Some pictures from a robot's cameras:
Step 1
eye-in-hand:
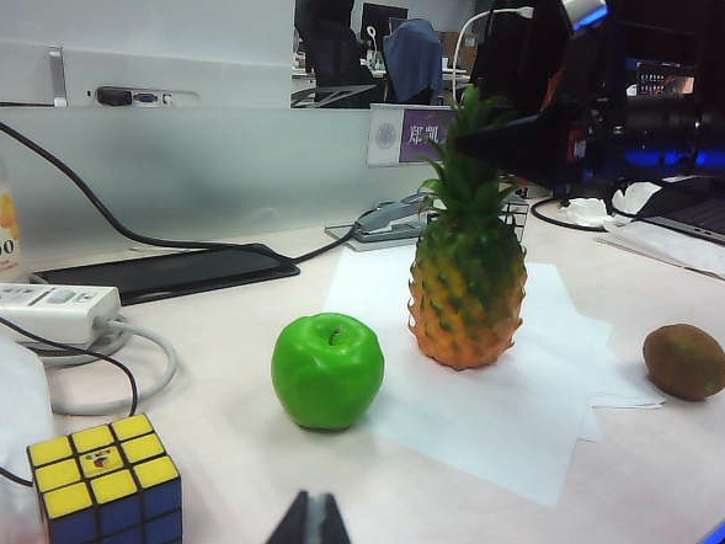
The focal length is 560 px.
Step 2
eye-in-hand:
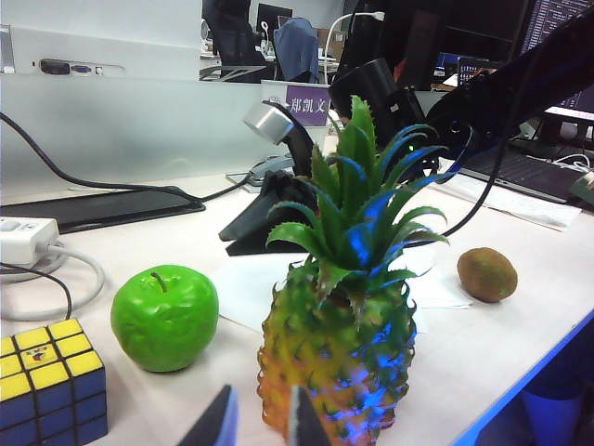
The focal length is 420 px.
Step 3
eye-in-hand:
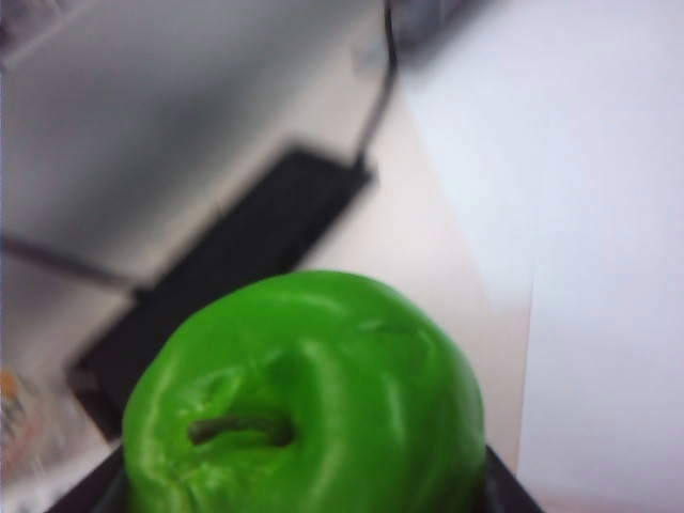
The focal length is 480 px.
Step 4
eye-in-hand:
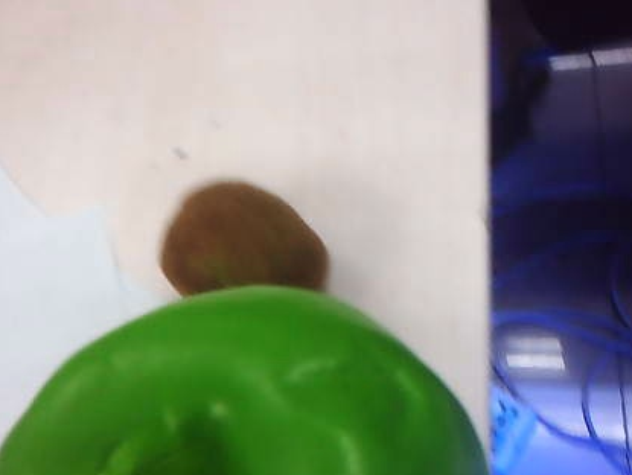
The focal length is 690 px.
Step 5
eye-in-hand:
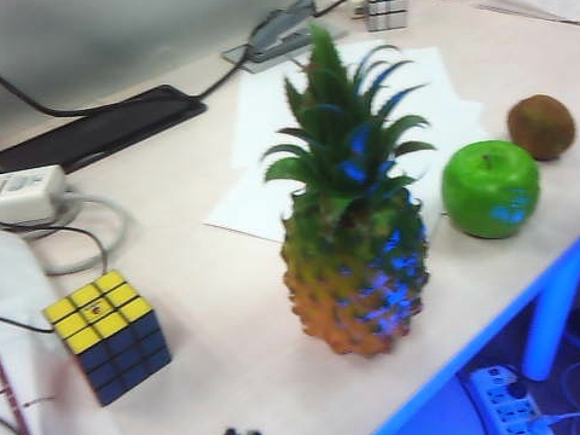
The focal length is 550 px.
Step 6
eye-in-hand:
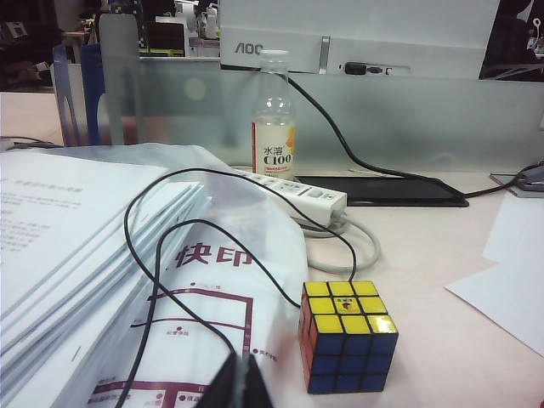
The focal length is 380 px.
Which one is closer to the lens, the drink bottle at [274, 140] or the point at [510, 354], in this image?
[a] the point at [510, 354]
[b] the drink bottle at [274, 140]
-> a
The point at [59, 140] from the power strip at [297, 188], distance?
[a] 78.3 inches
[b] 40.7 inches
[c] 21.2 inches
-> c
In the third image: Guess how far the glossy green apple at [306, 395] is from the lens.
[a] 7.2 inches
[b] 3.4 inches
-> b
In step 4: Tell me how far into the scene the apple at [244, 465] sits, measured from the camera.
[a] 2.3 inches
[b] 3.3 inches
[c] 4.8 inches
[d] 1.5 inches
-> b
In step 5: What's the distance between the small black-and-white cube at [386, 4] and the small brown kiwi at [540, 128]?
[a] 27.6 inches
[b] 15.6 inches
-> b
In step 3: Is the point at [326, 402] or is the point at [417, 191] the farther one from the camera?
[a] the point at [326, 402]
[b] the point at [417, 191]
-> b
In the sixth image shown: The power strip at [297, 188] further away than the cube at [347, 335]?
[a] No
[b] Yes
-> b
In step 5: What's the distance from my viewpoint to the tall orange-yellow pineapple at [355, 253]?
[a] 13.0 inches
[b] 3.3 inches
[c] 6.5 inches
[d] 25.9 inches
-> a
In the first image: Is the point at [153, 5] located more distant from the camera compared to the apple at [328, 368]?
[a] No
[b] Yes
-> b
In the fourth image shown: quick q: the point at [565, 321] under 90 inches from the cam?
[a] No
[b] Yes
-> b
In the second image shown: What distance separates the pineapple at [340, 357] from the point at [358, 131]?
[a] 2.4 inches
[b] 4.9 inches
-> b
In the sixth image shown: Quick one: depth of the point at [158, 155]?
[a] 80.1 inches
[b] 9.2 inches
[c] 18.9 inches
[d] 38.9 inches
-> c
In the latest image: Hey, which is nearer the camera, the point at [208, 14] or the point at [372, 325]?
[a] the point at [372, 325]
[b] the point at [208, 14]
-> a
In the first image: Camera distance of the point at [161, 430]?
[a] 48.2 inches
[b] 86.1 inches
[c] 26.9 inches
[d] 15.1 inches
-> d
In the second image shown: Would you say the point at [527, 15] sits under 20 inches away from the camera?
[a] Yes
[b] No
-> b
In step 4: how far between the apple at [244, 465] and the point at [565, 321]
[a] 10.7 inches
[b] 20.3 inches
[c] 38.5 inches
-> c
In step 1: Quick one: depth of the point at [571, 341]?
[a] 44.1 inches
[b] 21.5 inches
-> b
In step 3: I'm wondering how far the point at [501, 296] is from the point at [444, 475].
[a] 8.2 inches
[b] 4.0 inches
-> a
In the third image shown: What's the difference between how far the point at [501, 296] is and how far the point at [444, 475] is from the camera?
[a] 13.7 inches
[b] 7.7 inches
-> b
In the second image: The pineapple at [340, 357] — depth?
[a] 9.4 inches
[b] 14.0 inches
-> a
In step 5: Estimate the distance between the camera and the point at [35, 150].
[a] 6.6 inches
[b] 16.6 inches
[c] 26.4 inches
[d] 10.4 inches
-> c
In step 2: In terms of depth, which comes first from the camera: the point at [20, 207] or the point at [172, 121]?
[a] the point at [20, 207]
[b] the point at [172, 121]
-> a
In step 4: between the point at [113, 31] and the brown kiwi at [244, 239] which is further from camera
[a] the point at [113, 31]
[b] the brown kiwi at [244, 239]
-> a
